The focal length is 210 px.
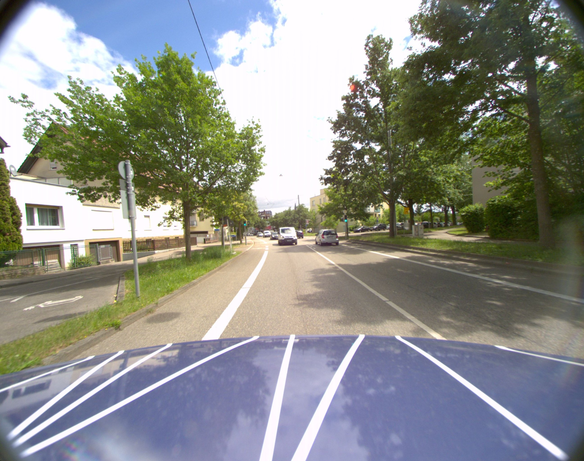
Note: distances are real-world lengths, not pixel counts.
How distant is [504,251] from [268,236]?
48431 millimetres

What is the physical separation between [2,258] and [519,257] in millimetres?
22936

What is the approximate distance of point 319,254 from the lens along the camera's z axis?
14158mm

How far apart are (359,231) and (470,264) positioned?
131 ft

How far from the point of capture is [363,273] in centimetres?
771

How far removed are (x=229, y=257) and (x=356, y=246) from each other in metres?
11.9

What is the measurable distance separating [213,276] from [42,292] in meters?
6.37

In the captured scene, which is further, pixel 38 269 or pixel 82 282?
pixel 38 269

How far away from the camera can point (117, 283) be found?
26.3 feet

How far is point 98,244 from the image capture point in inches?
672

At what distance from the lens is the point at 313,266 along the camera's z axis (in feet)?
31.6

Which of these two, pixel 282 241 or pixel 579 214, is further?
pixel 282 241

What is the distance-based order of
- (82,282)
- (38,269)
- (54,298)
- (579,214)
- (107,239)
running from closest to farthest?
(54,298), (82,282), (579,214), (38,269), (107,239)

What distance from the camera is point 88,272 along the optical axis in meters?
12.1

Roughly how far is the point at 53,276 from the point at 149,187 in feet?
27.3

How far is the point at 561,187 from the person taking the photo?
1167cm

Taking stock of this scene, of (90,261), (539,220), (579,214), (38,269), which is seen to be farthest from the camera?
(90,261)

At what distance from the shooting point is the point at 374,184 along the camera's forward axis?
63.2 feet

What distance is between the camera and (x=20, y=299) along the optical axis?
685 centimetres

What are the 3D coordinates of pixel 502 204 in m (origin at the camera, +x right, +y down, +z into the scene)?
(13.20, -1.81, 12.92)

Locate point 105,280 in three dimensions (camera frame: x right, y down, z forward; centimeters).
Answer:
(-826, 211, 903)

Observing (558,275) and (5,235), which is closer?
(558,275)

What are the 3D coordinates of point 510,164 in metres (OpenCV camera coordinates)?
(12.91, -4.07, 12.17)
